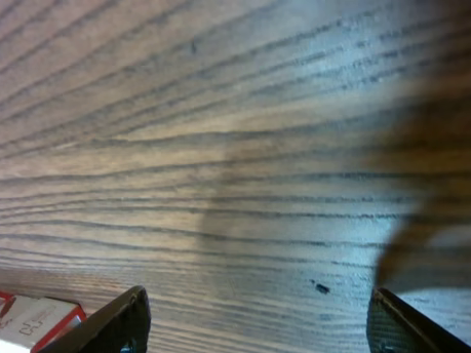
For the fingertips to meet the white ice-cream block at 50,316, what sideways, vertical and forward/back shift is required? [meters] Leave out the unit. Use signs: + is right and up and forward. [-0.107, -0.062, 0.054]
